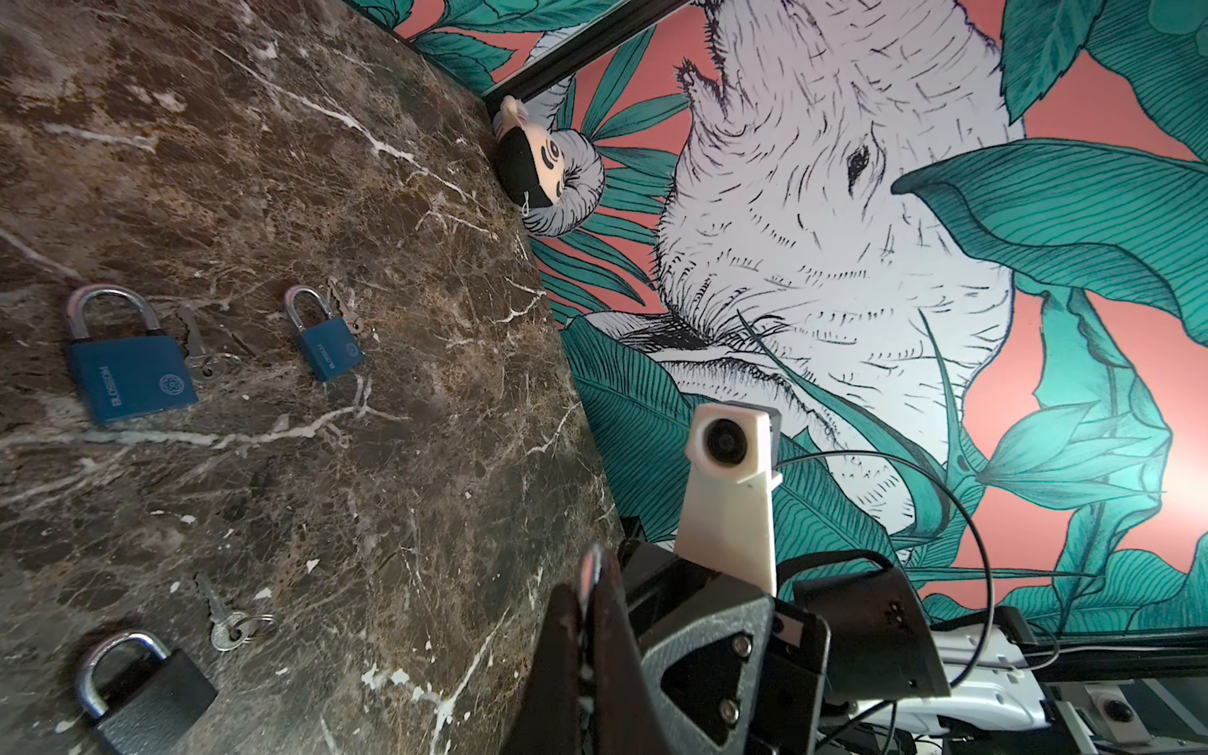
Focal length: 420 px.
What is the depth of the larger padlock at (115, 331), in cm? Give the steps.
True span ≈ 6.3 cm
Endpoints: (98, 283), (145, 414)
Span in the image = √((145 − 98)² + (414 − 283)²) = 139 px
Depth = focal length × true span ÷ span in the image = 420 × 6.3 ÷ 139 = 19.0 cm
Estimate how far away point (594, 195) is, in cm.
71.5
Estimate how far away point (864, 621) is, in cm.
21.9
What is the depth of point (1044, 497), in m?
0.581
